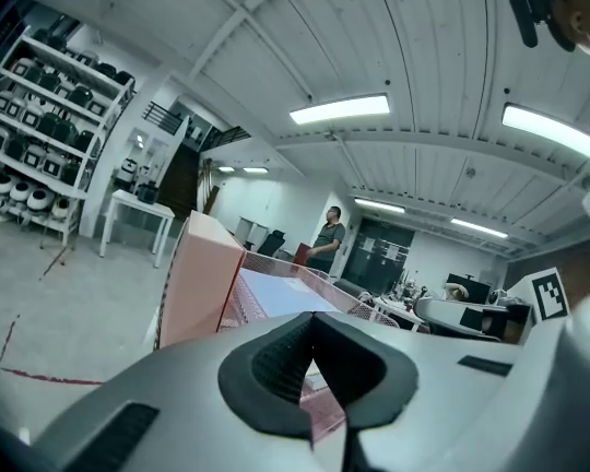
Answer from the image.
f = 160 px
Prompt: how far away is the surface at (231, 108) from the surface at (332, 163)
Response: About 2.266 m

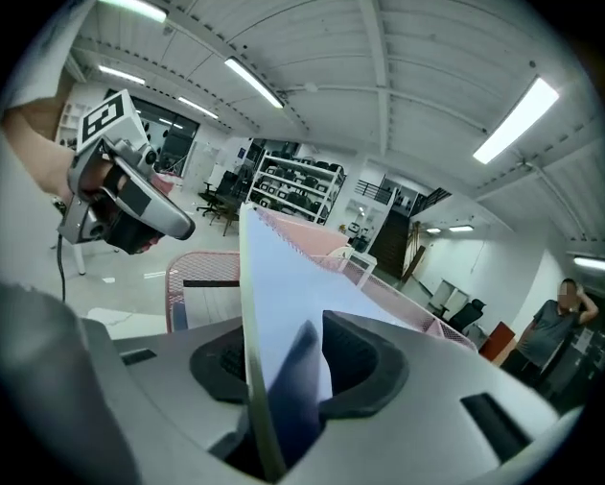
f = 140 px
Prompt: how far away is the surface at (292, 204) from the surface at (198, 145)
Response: About 4.145 m

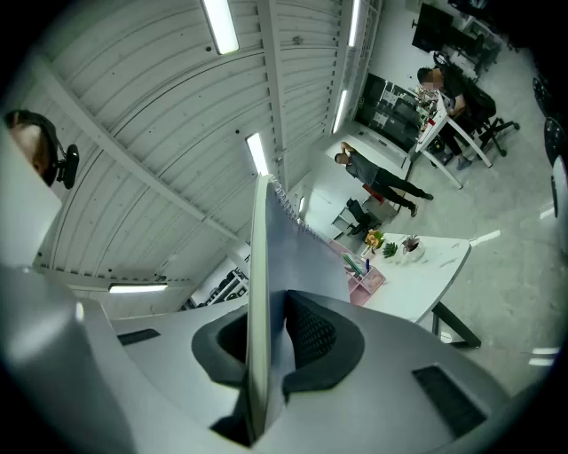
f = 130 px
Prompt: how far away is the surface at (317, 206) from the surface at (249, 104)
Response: About 4.461 m

